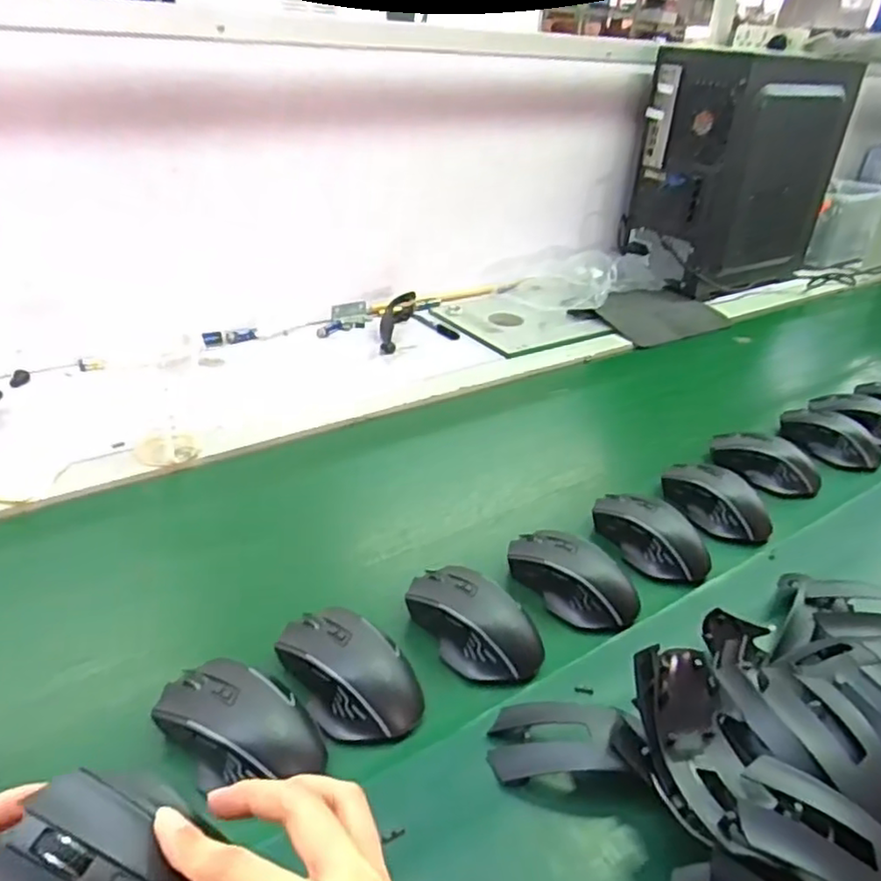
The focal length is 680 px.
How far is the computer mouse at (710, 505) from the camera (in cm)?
69.3
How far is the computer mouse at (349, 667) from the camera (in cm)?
47.8
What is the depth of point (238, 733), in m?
0.416
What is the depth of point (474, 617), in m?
0.507
